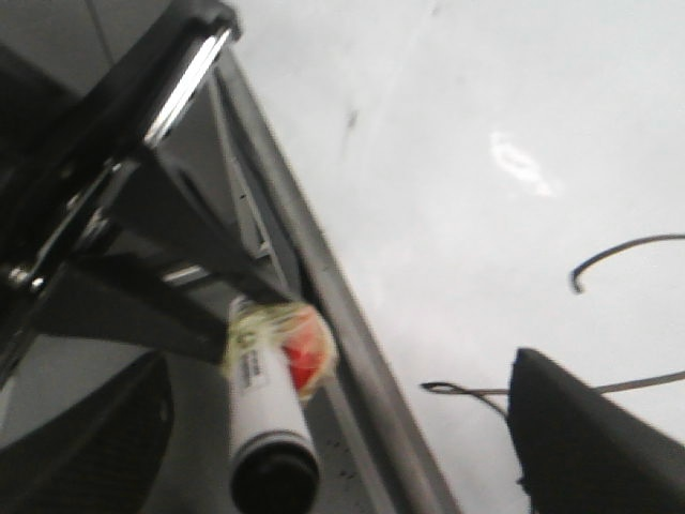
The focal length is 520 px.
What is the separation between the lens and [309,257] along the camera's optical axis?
12.77 inches

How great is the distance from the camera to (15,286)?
159 millimetres

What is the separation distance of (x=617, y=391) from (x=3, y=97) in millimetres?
224

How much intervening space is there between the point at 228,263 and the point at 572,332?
5.56 inches

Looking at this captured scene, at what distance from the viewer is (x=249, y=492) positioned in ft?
0.321

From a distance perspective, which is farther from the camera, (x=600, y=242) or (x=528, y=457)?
(x=600, y=242)

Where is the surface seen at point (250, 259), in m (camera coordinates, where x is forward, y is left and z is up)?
(0.158, 0.029, -0.004)

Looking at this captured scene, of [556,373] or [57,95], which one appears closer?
[556,373]

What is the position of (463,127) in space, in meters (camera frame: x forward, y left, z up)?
(0.267, -0.060, 0.060)

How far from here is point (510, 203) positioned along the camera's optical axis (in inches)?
9.52

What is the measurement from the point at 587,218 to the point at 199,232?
0.509 feet

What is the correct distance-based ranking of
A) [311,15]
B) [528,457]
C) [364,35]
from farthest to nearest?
[311,15] → [364,35] → [528,457]

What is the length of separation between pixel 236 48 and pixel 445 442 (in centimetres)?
35.9

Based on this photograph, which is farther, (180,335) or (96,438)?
(180,335)

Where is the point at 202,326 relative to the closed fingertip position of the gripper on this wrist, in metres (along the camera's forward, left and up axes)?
(0.050, 0.047, 0.006)

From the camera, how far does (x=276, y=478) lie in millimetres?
99

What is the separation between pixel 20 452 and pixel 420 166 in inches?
9.31

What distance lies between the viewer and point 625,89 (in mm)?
215

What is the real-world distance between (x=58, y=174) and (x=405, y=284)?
17.3 cm

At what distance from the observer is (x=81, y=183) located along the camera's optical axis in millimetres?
160

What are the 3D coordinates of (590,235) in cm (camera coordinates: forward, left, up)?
(21.5, -9.9, 0.4)

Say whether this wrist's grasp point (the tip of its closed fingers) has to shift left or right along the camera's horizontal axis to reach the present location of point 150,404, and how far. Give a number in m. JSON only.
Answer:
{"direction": "left", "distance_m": 0.038}

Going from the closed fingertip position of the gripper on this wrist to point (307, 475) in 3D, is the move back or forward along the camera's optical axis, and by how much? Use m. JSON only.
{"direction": "back", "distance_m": 0.017}

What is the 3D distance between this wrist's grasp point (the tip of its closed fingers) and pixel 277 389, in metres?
0.017

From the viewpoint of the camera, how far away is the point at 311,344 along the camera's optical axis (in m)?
0.145

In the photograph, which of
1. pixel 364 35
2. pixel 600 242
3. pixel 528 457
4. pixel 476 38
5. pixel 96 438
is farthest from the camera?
pixel 364 35

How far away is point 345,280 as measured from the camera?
307 mm
